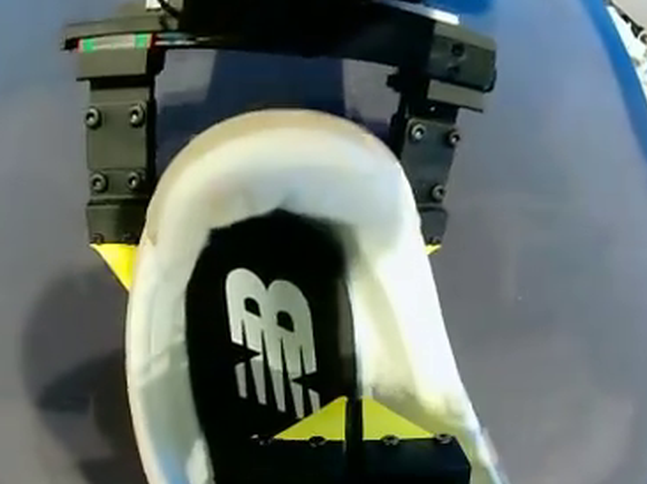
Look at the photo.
distance camera pixel (78, 292)
Reply in plain English.
From the look of it, pixel (78, 292) is 14.9 centimetres from the camera.
What is the distance between the camera and pixel (589, 101)? Reply in plain English.
From where the picture was taken, pixel (589, 101) is about 24.0 centimetres away.
How far are pixel (642, 177) and pixel (603, 483) from each other? Reply in plain English.
Taking depth into account, pixel (642, 177) and pixel (603, 483) are 27.1 centimetres apart.
What's the distance to pixel (269, 401) from the camera position? Reply in plain English.
From the lens, pixel (269, 401) is about 11.6 centimetres away.
distance pixel (520, 228) and pixel (589, 101)
Reply in plain English.
Pixel (589, 101) lies at a distance from pixel (520, 228) of about 15.8 centimetres.
Depth estimate for pixel (520, 228), please. Reply in plain English.
The camera's distance to pixel (520, 228) comes out to 20.1 centimetres.
Which is closer to where the photo was taken from, pixel (110, 48) or pixel (642, 177)? Reply in plain English.
Between pixel (110, 48) and pixel (642, 177), the one more in the foreground is pixel (110, 48).
